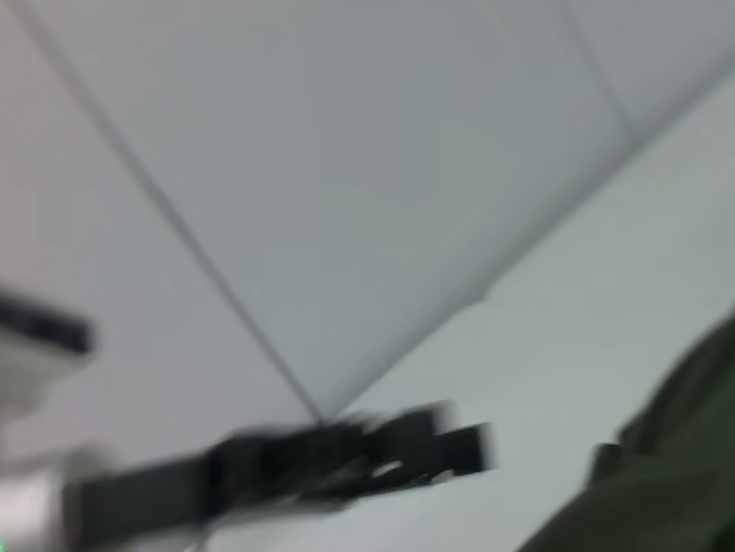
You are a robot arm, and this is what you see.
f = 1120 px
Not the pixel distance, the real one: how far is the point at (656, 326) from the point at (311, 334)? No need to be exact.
31 cm.
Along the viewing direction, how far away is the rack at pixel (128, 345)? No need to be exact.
Rack not found.
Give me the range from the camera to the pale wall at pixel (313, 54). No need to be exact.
88 cm.
